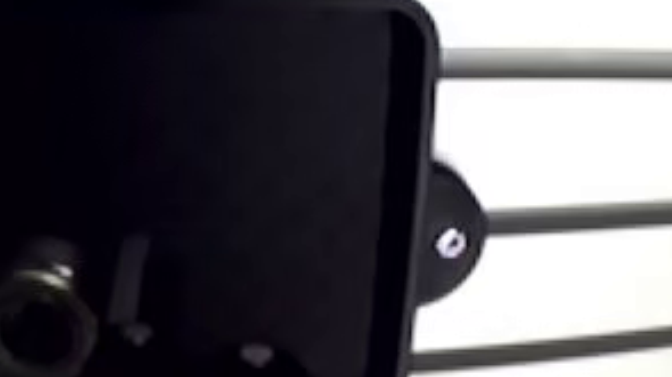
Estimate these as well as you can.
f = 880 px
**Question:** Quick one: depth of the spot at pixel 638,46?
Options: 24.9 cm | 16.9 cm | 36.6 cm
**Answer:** 24.9 cm

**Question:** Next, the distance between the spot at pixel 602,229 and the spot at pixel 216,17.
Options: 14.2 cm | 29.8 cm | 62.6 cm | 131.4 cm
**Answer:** 14.2 cm

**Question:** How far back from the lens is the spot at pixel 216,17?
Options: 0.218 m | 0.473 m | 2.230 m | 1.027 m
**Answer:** 0.218 m

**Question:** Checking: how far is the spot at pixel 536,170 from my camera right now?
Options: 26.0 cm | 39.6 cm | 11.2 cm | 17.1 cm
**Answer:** 26.0 cm

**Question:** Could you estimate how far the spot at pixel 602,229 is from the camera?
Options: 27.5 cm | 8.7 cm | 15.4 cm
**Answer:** 27.5 cm

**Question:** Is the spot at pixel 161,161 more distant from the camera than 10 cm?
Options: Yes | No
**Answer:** Yes

